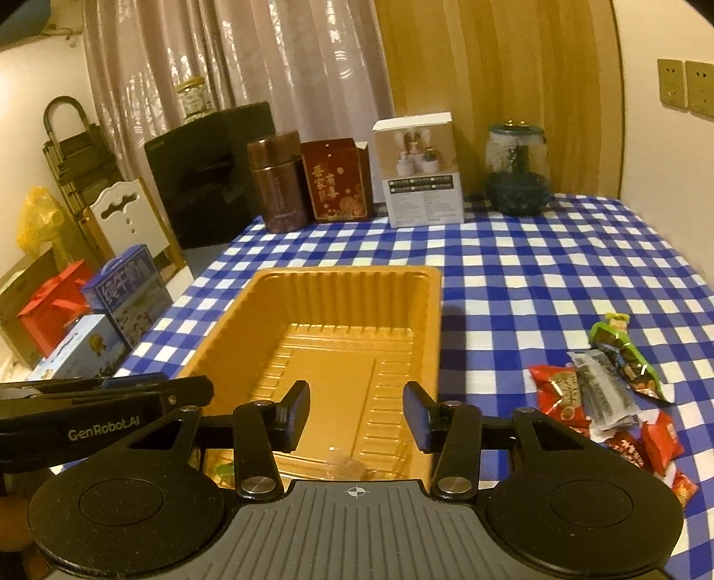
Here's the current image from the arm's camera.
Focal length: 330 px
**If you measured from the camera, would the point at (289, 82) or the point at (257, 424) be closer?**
point at (257, 424)

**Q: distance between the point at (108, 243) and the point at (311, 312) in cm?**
121.0

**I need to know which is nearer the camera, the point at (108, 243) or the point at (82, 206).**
point at (108, 243)

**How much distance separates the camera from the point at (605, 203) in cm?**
54.4

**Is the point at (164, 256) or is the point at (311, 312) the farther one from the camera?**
point at (164, 256)

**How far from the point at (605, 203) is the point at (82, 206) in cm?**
241.8

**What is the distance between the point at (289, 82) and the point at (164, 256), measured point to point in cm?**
103.0

